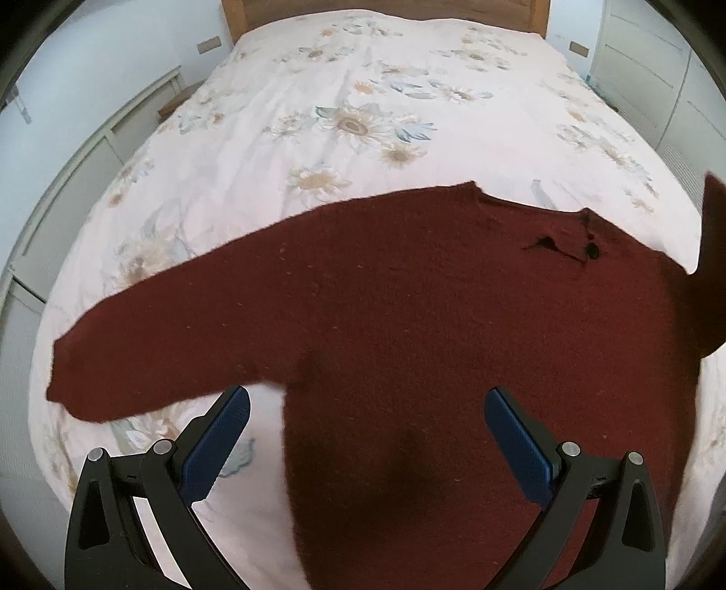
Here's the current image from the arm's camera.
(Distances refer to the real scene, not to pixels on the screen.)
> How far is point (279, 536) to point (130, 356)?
roughly 22.8 cm
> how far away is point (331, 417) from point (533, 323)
~18.4 cm
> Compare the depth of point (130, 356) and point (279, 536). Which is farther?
The farther one is point (130, 356).
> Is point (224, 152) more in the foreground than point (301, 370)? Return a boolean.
False
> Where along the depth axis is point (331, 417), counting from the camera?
The camera is 18.9 cm from point (331, 417).
